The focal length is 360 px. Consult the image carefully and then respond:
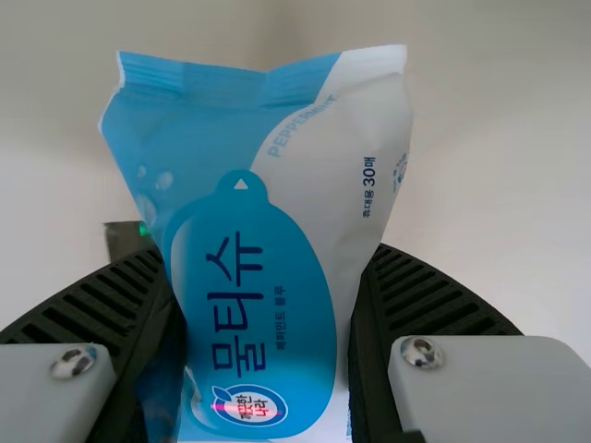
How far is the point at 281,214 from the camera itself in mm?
83

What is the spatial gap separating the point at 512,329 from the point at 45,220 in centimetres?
19.4

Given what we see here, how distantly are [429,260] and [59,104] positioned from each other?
195 mm

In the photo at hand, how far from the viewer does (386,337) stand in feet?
0.26

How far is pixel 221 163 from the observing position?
0.08 metres

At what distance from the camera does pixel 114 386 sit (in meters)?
0.07

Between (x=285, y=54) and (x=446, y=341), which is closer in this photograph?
(x=446, y=341)

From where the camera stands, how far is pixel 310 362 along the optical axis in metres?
0.09

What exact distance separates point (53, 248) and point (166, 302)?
12.6 centimetres

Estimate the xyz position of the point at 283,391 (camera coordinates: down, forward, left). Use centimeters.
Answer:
(4.7, 9.5, 0.3)

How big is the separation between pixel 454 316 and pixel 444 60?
130 mm

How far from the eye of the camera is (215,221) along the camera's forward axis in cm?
8.3

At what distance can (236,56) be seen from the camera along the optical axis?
0.521ft

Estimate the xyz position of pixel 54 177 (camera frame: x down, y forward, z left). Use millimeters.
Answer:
(-18, 168, 113)

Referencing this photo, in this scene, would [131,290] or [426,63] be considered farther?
[426,63]

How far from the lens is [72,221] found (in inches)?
6.84

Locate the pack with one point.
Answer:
[259, 305]

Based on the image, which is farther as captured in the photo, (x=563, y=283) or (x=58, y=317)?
(x=563, y=283)
